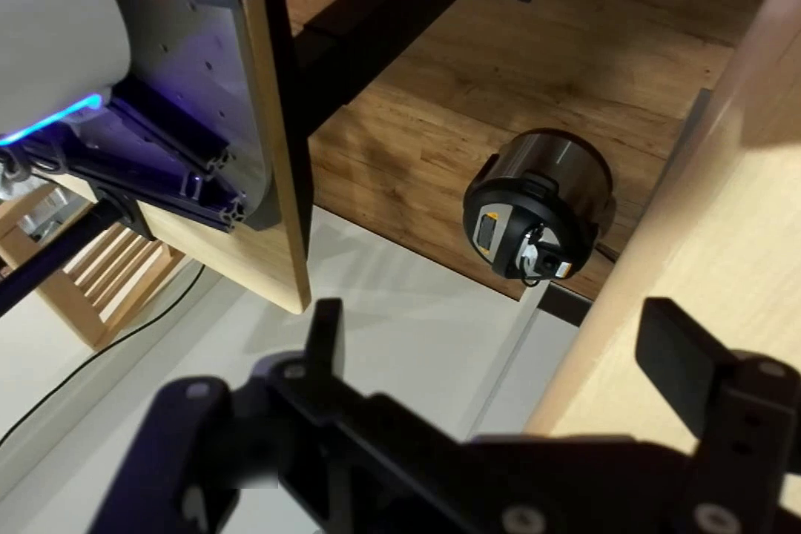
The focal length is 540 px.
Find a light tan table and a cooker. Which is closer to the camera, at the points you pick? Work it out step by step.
Light tan table: pixel (790, 282), depth ≈ 30.7 cm
Cooker: pixel (537, 207), depth ≈ 112.0 cm
Compare the depths: 30.7 < 112.0
Answer: light tan table
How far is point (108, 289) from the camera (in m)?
1.39
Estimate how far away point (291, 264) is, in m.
0.54
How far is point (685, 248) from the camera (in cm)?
32.6
